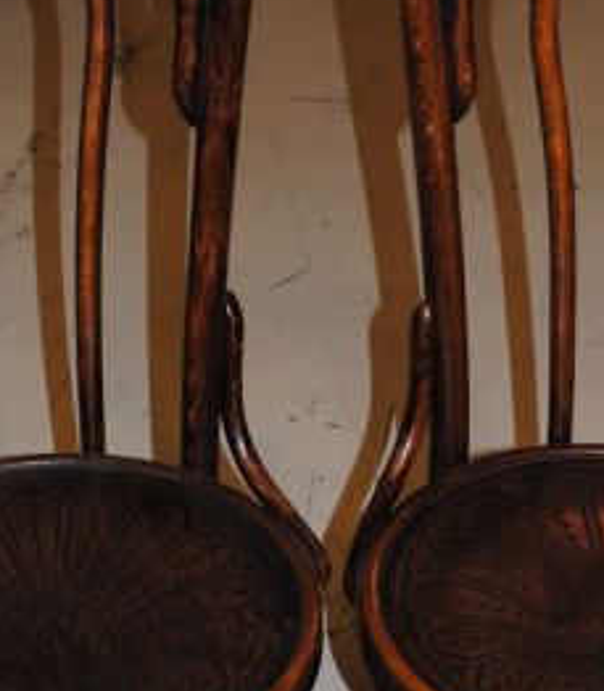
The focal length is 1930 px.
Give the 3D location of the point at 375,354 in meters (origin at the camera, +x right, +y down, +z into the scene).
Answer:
(0.09, 0.01, 2.47)

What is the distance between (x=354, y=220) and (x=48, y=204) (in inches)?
17.2

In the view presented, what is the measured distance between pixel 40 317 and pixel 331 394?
1.35ft

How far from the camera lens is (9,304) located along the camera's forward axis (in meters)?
2.55

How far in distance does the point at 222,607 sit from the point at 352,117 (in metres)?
1.73

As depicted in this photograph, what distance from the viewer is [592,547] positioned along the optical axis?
1454 mm

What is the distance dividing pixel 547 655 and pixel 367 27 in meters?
2.11

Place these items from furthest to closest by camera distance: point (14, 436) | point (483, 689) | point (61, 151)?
point (61, 151) > point (14, 436) > point (483, 689)

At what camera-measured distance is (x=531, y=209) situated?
281 centimetres

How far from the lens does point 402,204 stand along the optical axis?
281 centimetres

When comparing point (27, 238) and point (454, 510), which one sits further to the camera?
point (27, 238)

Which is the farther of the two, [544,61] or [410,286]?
[410,286]

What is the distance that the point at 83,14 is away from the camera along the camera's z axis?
3.29 metres

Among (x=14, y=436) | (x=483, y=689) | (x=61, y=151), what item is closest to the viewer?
(x=483, y=689)

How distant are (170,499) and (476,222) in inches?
53.6

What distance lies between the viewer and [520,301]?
260 centimetres

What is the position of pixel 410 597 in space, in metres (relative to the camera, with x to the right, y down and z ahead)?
(0.08, 0.18, 1.40)

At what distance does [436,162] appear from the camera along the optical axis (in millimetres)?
1452

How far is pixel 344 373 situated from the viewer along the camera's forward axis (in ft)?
7.98

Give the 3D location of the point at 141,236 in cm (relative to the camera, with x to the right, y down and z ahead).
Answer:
(-22, -15, 271)

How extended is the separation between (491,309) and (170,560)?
1.22 meters

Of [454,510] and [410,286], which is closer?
[454,510]

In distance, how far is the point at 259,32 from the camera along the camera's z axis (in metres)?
3.33
